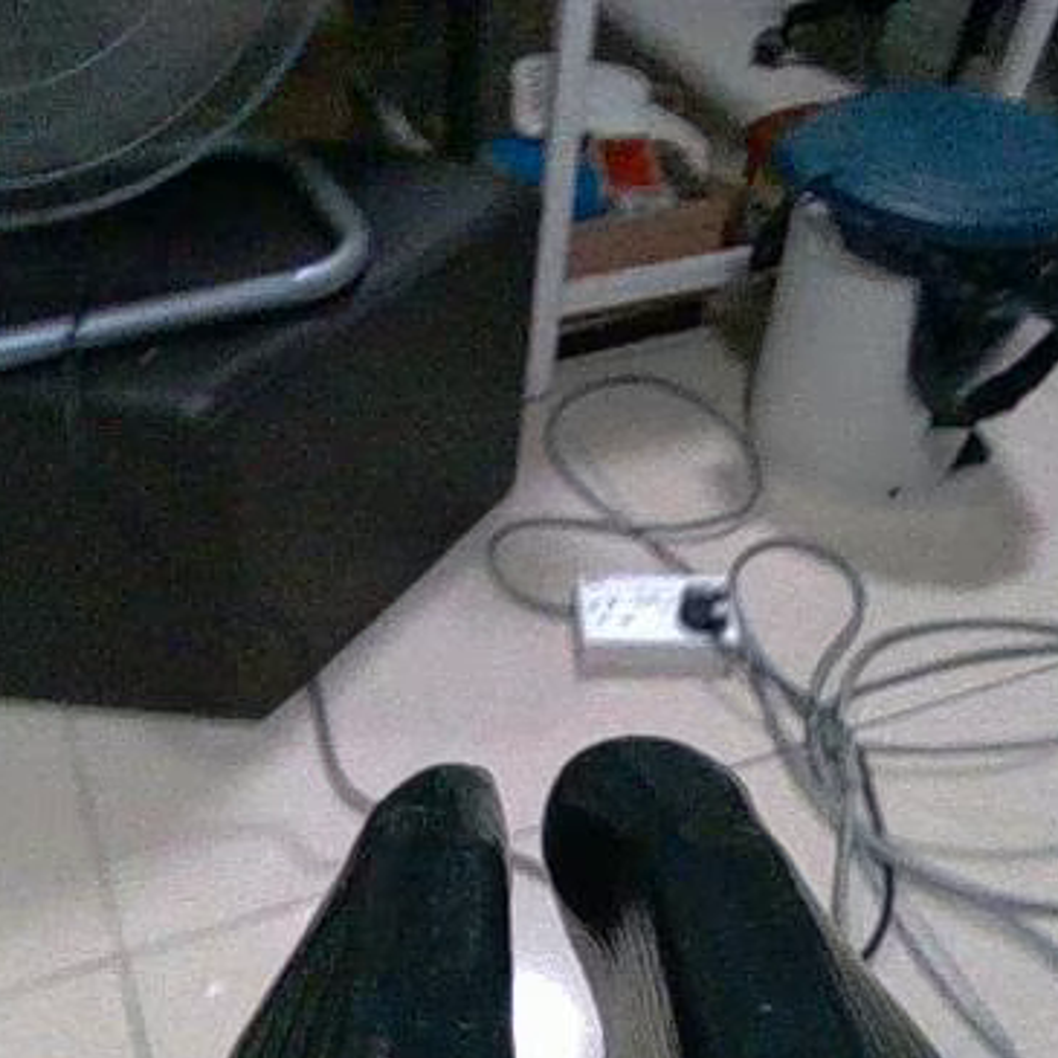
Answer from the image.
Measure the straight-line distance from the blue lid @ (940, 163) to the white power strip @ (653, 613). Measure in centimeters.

43.0 cm

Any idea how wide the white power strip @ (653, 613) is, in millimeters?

91 mm

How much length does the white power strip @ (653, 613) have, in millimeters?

138 mm

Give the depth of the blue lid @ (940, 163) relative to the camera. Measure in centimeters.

96.6 cm

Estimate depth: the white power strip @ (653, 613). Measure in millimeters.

1015 mm

